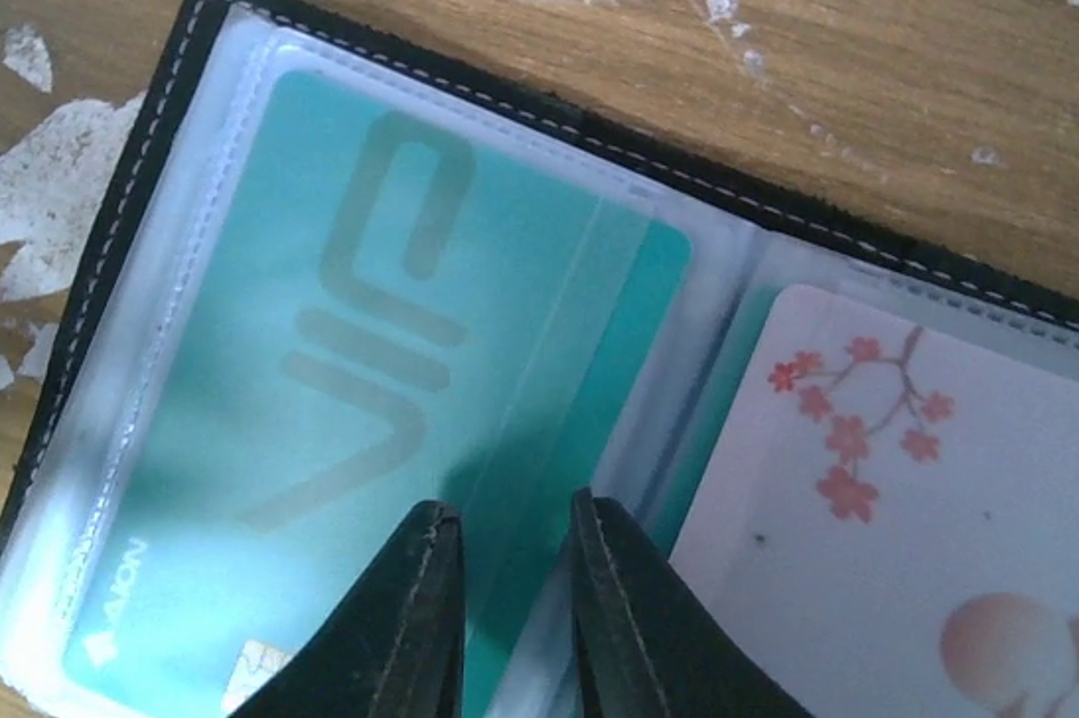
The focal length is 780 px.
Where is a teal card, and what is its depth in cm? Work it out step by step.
Position in the image: (427, 316)
Edges: (277, 660), (493, 148)
Apparent size = √((493 − 277)² + (660 − 148)²) = 556 px
Physical size ≈ 7.0 cm
Distance = focal length × physical size / apparent size = 780 × 7.0 / 556 = 9.8 cm
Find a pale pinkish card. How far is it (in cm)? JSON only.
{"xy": [914, 533], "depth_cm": 8.1}
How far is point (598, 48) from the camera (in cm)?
9.9
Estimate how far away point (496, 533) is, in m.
0.09
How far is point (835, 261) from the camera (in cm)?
8.6
